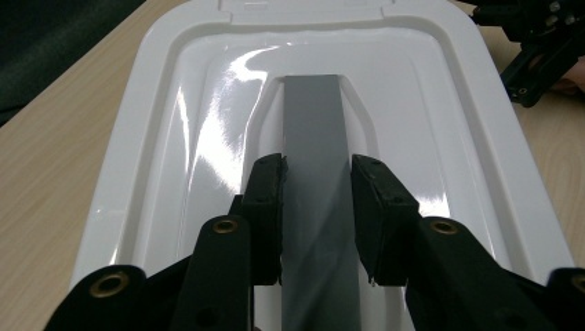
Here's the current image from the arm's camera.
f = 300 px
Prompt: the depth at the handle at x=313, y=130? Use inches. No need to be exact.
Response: Approx. 4 inches.

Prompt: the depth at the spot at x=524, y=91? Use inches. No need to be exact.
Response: Approx. 11 inches.

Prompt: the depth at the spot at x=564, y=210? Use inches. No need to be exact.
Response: Approx. 10 inches.

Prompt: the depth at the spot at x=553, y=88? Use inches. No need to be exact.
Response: Approx. 12 inches.

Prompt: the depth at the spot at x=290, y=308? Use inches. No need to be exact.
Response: Approx. 3 inches.

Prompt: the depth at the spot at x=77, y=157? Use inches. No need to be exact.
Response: Approx. 12 inches.

